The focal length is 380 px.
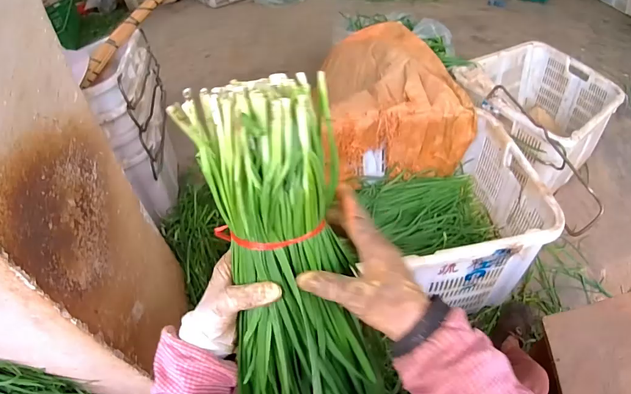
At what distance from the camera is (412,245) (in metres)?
0.894

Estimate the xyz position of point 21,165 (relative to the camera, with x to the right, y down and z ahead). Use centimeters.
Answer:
(-37.3, -4.8, 36.8)

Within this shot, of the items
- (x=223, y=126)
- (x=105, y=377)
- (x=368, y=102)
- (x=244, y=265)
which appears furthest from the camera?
(x=368, y=102)

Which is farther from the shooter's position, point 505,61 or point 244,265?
point 505,61

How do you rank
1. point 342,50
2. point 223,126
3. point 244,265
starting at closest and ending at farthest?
point 223,126 < point 244,265 < point 342,50

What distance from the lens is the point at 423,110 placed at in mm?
936

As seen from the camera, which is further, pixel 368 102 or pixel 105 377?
pixel 368 102

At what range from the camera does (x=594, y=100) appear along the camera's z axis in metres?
1.201

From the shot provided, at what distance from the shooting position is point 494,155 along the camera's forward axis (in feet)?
3.069

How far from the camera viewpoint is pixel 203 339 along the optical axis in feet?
1.050

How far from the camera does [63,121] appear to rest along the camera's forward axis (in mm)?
493

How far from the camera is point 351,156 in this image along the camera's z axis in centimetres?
100.9

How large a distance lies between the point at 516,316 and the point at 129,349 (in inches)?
37.18

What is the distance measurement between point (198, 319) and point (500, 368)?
0.901 ft

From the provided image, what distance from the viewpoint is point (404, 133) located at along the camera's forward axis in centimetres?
97.3

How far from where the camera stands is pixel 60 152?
18.65 inches

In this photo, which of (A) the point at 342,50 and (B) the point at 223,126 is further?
(A) the point at 342,50

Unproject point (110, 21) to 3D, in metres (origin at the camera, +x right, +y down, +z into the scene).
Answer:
(-2.213, -1.995, 3.354)

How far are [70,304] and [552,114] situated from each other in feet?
6.126

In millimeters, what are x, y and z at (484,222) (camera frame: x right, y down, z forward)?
(471, 66, 966)

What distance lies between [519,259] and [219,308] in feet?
2.147

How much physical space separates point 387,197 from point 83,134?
0.779 m

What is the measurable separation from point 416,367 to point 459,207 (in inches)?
31.90
